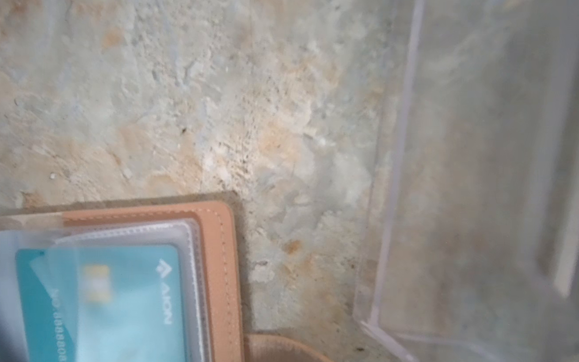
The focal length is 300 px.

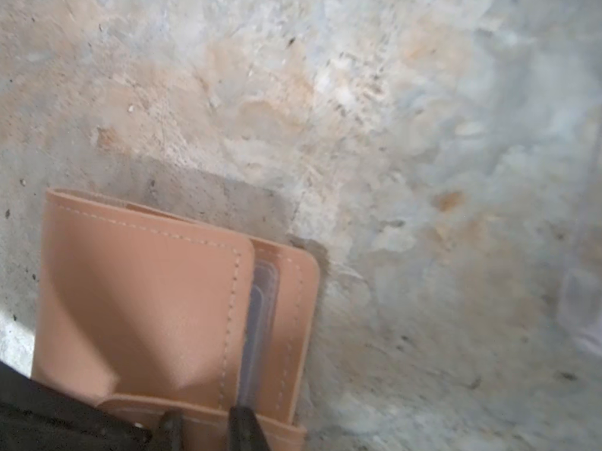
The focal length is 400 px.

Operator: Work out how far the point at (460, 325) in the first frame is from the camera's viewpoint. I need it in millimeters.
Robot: 90 millimeters.
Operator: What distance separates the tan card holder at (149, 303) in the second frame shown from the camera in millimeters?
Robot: 113 millimeters.
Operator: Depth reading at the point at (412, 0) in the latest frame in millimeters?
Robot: 91 millimeters.
